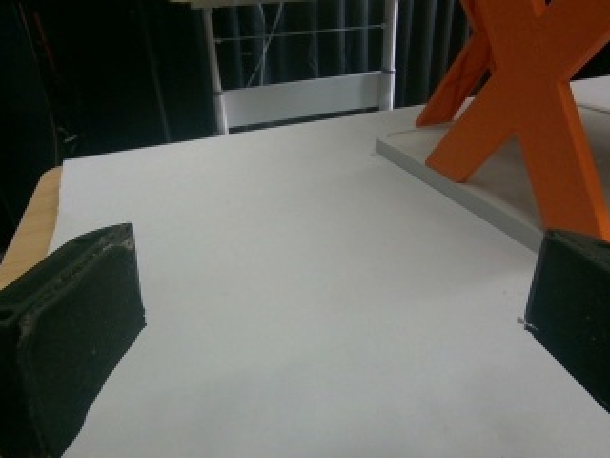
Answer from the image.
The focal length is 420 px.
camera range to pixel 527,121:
21.4 cm
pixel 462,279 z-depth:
20.9 cm
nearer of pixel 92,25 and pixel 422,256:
pixel 422,256
